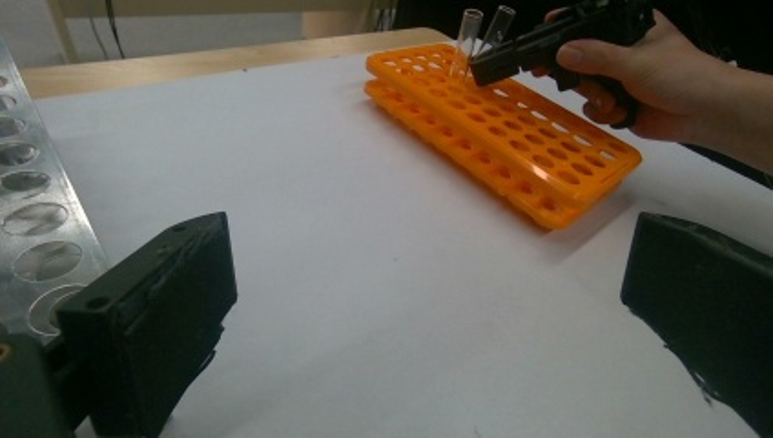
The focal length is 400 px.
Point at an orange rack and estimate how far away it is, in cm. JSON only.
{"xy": [551, 163], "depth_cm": 30.2}
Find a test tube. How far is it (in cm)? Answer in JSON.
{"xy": [471, 41], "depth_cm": 33.3}
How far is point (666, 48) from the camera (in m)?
0.300
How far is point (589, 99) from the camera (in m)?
0.350
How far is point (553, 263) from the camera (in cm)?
29.2
